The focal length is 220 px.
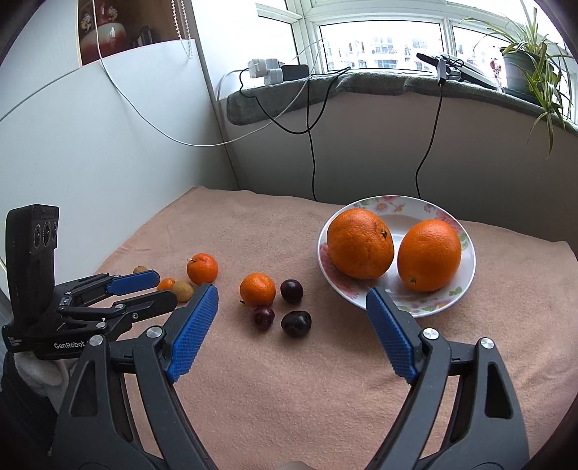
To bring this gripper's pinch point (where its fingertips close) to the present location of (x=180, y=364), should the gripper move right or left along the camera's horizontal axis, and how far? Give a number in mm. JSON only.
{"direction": "left", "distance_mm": 40}

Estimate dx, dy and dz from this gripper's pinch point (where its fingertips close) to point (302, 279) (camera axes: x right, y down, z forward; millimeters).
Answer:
(12, 21, 115)

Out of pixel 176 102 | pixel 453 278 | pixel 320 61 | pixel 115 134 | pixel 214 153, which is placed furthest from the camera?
pixel 320 61

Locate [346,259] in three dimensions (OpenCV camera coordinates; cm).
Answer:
(4.9, 2.7, 18.9)

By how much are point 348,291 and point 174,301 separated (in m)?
0.15

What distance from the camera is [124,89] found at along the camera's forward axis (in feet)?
0.94

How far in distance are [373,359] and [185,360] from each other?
0.514ft

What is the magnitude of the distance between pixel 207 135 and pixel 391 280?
0.54 meters

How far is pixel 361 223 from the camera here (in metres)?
0.19

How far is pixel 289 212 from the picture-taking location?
0.35 meters

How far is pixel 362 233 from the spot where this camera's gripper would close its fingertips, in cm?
9.0

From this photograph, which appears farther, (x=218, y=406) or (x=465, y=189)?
(x=465, y=189)

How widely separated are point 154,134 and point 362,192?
1.562ft

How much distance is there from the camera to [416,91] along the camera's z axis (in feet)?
0.93

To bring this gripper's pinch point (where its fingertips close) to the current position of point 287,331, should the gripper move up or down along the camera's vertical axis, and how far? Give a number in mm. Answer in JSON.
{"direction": "down", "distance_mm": 57}

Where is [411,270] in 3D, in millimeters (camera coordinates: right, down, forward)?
(105, 37, 171)

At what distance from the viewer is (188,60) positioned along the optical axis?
39.1 cm

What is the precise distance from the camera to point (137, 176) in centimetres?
37.6

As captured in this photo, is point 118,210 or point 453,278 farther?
point 118,210

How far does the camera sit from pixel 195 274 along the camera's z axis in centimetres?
25.3

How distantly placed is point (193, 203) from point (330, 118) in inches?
13.23

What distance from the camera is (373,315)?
3.82 inches

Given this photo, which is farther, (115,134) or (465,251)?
(115,134)

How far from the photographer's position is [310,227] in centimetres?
31.2

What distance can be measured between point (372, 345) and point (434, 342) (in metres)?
0.12

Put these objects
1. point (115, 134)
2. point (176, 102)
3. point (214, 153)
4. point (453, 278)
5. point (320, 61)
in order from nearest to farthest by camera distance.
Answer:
1. point (453, 278)
2. point (115, 134)
3. point (176, 102)
4. point (214, 153)
5. point (320, 61)

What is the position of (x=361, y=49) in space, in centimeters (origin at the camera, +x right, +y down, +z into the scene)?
(35.0, -88.1, 79.2)
